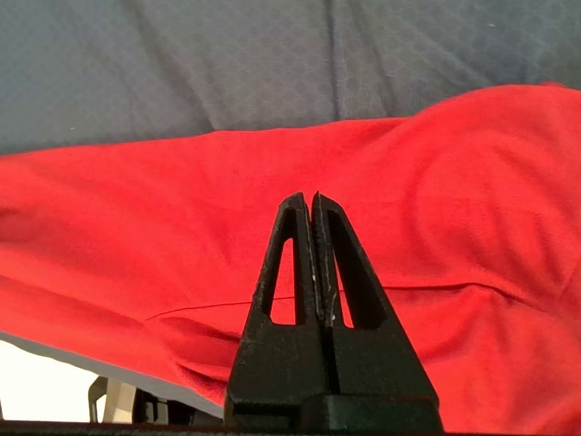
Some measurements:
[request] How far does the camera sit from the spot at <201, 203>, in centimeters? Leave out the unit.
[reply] 22.4
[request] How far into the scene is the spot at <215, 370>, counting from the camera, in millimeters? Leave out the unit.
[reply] 203
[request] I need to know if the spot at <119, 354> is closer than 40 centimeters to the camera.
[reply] yes
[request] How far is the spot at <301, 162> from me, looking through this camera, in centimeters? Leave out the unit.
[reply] 20.9
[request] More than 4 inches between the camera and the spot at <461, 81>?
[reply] yes
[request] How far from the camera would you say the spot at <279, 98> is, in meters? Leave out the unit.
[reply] 0.218
